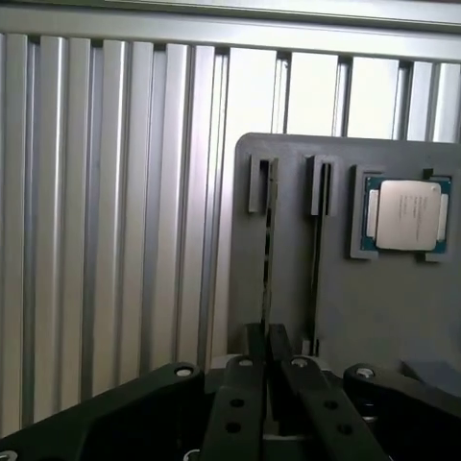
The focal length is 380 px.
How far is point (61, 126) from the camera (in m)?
0.245
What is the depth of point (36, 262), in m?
0.251
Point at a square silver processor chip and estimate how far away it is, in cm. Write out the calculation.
Location: (409, 204)
Edges: (405, 250), (410, 180)
Size in the image = √((410 − 405)² + (250 − 180)²) = 70 px
Real size ≈ 4.3 cm
Depth = focal length × real size ÷ size in the image = 380 × 4.3 ÷ 70 = 23.3 cm
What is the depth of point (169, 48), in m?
0.241
